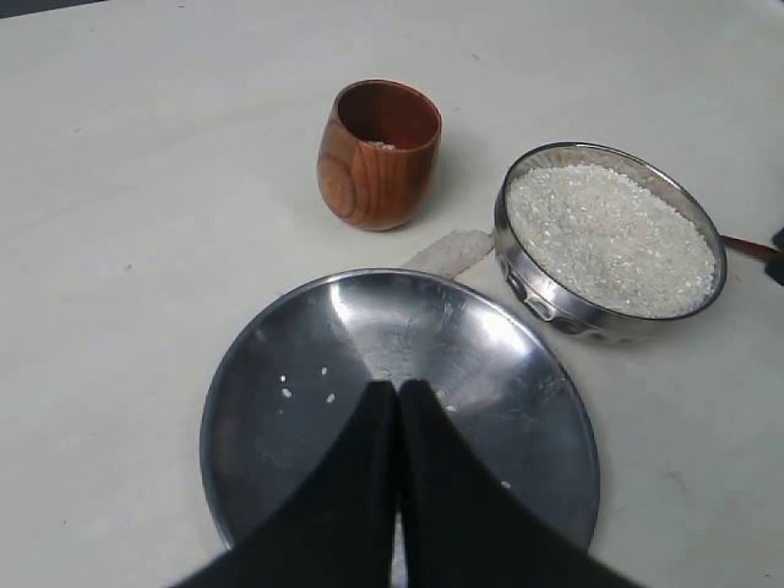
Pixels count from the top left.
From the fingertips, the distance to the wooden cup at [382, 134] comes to 0.315 m.
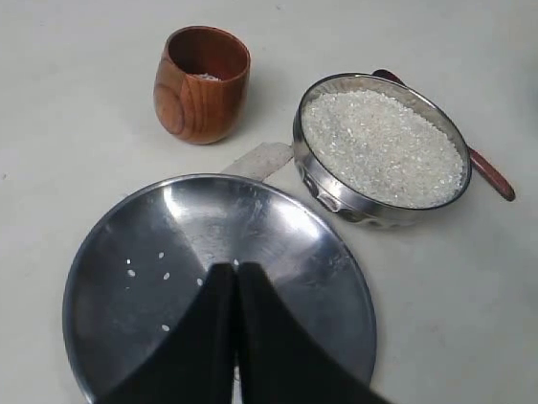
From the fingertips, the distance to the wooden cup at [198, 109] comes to 0.249 m.
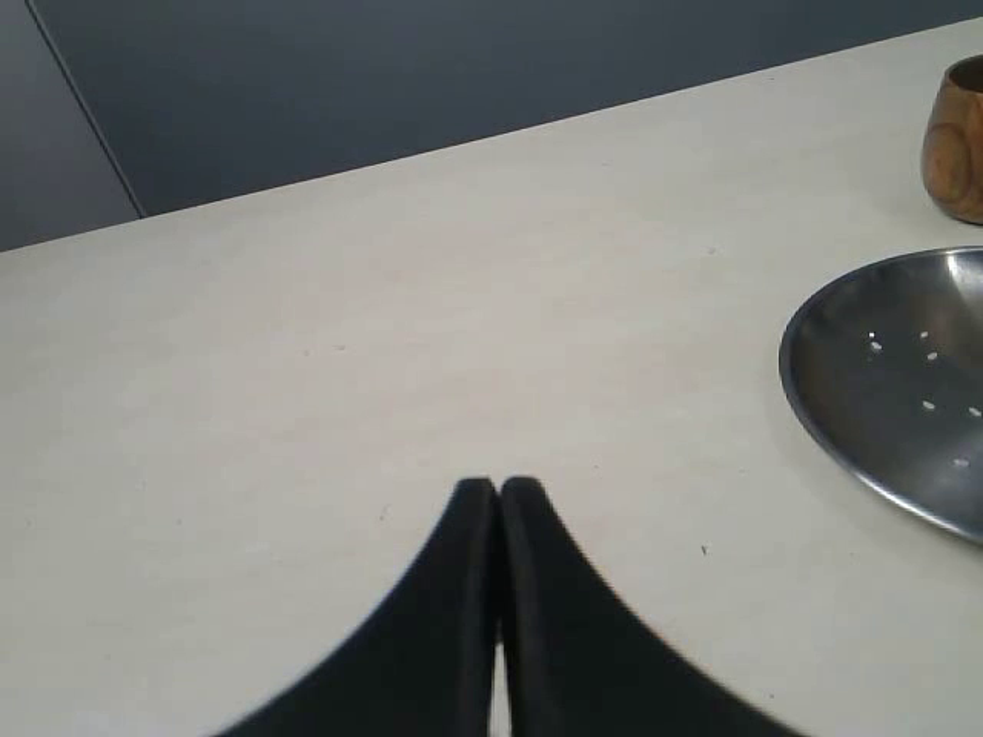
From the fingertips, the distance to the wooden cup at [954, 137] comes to 0.396 m.
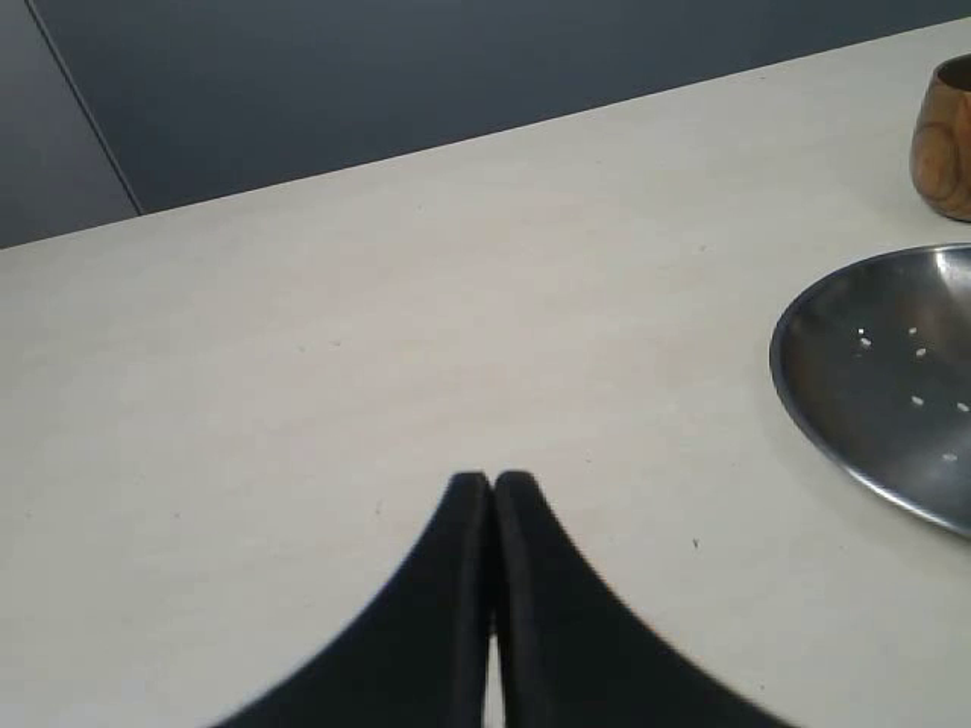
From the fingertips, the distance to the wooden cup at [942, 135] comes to 0.396 m.
